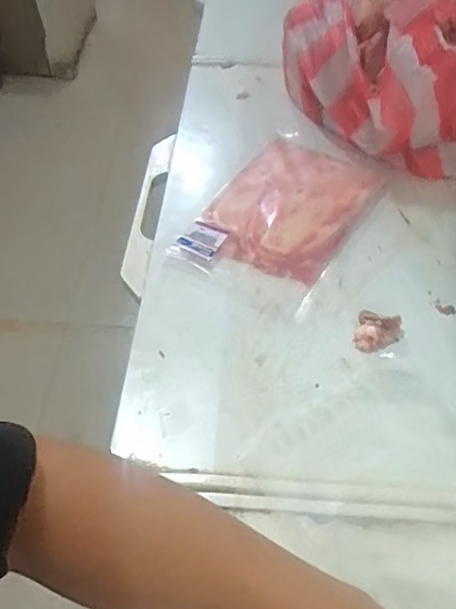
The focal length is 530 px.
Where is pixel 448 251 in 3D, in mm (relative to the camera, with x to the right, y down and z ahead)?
(267, -64, 640)

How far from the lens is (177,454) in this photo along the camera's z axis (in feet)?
1.575

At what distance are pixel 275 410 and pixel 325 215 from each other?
26.1 centimetres

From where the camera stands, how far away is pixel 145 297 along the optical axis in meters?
0.591

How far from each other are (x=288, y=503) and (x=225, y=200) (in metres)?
0.368

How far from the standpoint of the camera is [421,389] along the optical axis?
1.714ft

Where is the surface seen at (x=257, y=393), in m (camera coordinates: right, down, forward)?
(0.028, 0.087, 0.517)

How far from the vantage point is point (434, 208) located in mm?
679

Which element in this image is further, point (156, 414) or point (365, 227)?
point (365, 227)

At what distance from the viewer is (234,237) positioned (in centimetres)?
62.8

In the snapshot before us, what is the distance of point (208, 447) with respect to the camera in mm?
484

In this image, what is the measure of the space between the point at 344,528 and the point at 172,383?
0.675 feet

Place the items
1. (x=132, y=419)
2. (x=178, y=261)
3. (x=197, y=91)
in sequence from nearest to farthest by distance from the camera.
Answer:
(x=132, y=419), (x=178, y=261), (x=197, y=91)

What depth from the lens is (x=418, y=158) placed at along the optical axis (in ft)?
2.272

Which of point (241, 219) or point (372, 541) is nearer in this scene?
point (372, 541)

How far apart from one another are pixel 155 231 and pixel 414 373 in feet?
1.145

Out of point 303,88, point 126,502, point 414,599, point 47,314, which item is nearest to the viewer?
point 126,502

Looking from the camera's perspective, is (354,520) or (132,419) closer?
(354,520)

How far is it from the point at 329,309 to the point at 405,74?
27.4 centimetres

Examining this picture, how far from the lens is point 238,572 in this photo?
31.5 cm

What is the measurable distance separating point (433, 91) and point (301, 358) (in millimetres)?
347

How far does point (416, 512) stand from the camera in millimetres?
445

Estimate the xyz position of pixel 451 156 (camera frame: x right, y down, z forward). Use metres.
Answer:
(0.293, -0.195, 0.695)
